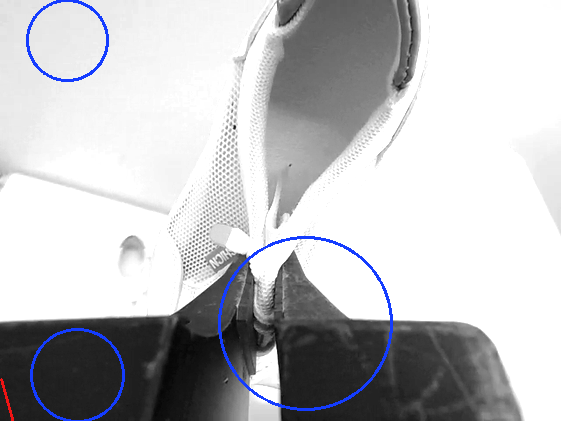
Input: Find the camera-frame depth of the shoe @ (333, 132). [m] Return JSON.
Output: {"estimate_m": 0.135}
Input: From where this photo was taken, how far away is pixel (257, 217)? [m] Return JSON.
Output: {"estimate_m": 0.126}
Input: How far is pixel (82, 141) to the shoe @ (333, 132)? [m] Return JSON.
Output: {"estimate_m": 0.557}
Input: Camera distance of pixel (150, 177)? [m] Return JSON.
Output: {"estimate_m": 0.637}
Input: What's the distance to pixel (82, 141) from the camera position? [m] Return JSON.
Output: {"estimate_m": 0.559}
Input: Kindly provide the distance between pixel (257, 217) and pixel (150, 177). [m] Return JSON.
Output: {"estimate_m": 0.569}
